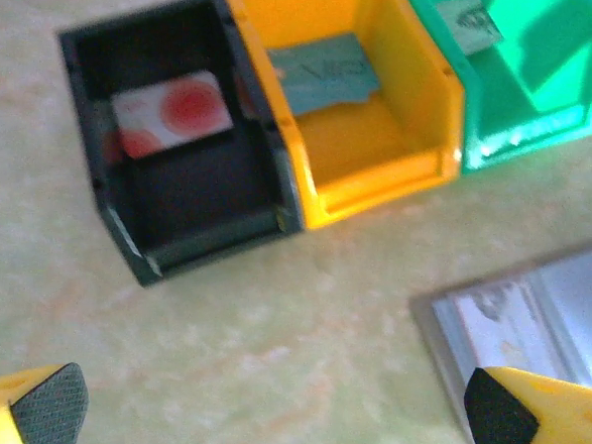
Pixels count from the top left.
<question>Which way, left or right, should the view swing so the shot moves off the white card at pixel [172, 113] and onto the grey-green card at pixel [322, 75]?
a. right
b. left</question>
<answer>a</answer>
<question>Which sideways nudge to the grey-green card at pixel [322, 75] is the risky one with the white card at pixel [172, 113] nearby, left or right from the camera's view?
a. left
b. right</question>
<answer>a</answer>
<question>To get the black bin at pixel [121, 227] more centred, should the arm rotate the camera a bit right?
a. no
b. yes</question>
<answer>a</answer>
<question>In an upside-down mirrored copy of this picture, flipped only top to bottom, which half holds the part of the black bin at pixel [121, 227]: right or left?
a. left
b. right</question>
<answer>a</answer>
